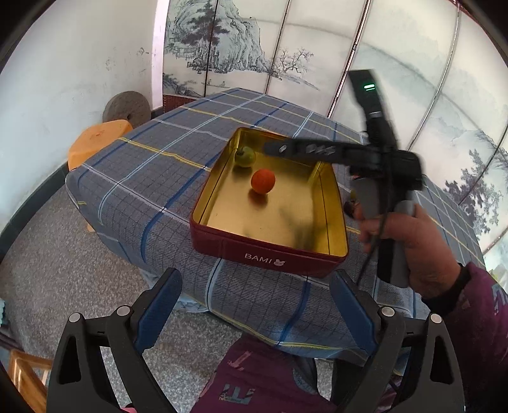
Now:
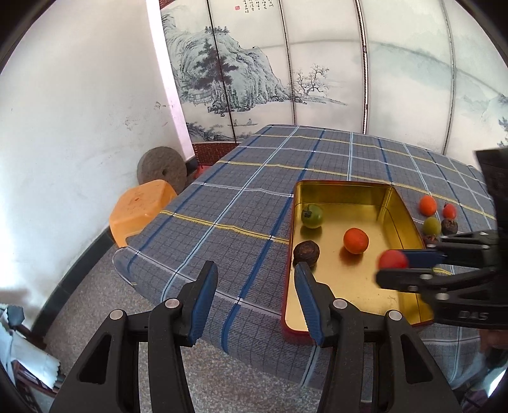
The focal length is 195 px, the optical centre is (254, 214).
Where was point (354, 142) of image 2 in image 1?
[310, 119]
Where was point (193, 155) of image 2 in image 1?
[160, 105]
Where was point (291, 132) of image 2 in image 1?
[255, 97]
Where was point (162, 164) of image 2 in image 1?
[128, 108]
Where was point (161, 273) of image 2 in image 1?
[106, 183]
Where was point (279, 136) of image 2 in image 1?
[242, 98]
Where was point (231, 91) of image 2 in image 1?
[215, 52]
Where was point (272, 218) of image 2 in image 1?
[211, 154]
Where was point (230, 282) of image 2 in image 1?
[160, 194]
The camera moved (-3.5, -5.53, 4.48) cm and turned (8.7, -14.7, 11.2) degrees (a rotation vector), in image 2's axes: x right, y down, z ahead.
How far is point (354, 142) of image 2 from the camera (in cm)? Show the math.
Same point in image 1: (310, 119)
Lens distortion: too large to triangulate
Depth by eye ≈ 53.3 cm
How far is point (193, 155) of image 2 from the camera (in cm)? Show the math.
Same point in image 1: (160, 105)
Lens distortion: too large to triangulate
Depth by eye ≈ 177.0 cm
